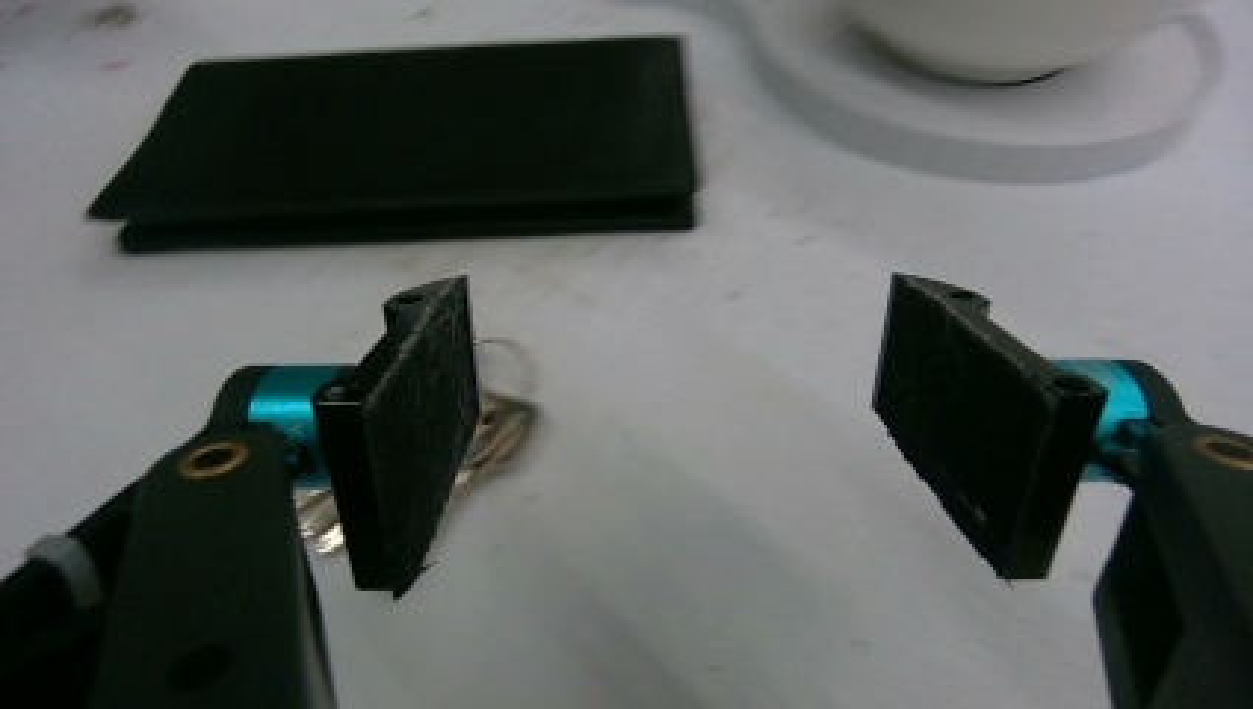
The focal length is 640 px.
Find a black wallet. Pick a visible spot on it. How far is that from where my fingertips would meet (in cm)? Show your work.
Where the fingertips would meet: pixel (676, 391), depth ≈ 11.2 cm
Black wallet: pixel (515, 140), depth ≈ 20.4 cm
Ahead = object depth − fingertip depth = 20.4 − 11.2 = 9.2 cm
Right of the fingertips ≈ -4.4 cm
Down from the fingertips ≈ -7.4 cm
Distance = √(ahead² + right² + down²) = √(9.2² + (-4.4)² + (-7.4)²) = 12.6 cm
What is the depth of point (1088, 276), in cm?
18.3
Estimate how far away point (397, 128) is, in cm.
21.1
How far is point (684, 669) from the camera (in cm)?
12.5
